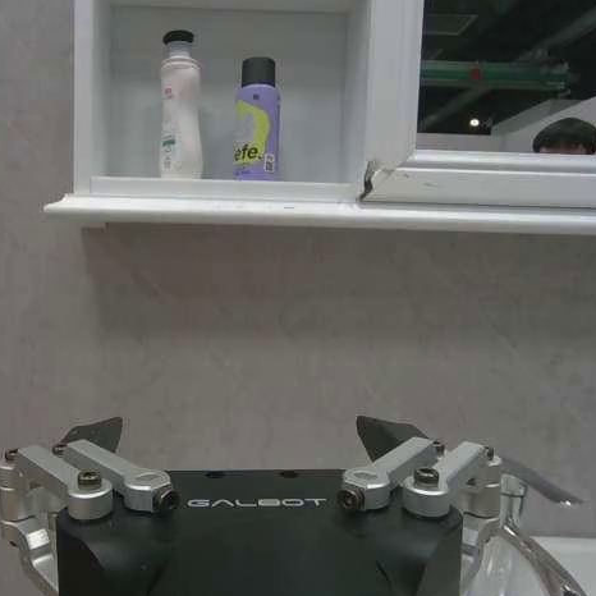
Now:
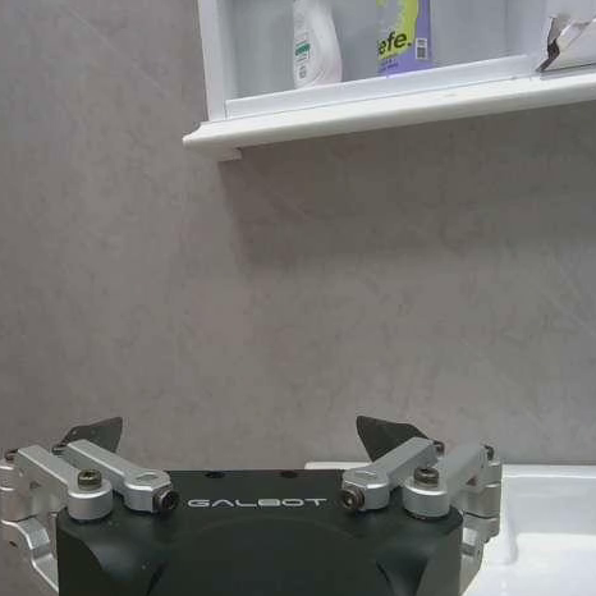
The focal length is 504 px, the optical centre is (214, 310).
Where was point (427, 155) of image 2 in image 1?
[273, 249]
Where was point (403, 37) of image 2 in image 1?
[255, 150]
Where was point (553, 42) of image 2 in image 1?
[368, 180]
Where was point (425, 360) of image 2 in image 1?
[259, 432]
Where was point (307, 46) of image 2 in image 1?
[173, 141]
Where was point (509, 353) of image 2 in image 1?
[330, 430]
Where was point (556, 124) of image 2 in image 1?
[374, 239]
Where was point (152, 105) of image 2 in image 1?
[21, 162]
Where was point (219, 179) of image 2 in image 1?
[81, 244]
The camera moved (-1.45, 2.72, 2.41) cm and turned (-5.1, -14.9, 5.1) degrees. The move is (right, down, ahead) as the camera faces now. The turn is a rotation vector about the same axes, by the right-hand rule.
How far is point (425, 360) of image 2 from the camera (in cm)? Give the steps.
In image 1: (259, 432)
Lens distortion: small
Corrected for the turn = (259, 432) rotated by (5.1, 14.9, -5.1) degrees = (405, 381)
Parallax in y = 381 - 360 = 21 px
Pixels from centre = 381 - 310 = 71 px
Depth = (focal length * move down - pixels from centre * move ahead) / parallax = (504 * 2.72 - 71 * 2.41) / 21 = (1370.88 - 171.11) / 21 = 1199.77 / 21 = 57.1 cm
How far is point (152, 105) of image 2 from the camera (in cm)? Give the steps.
In image 1: (21, 162)
Lens distortion: small
Corrected for the turn = (21, 162) rotated by (5.1, 14.9, -5.1) degrees = (144, 135)
Parallax in y = 135 - 105 = 30 px
Pixels from centre = 135 - 310 = -175 px
Depth = (focal length * move down - pixels from centre * move ahead) / parallax = (504 * 2.72 - (-175) * 2.41) / 30 = (1370.88 - (-421.75)) / 30 = 1792.63 / 30 = 59.8 cm
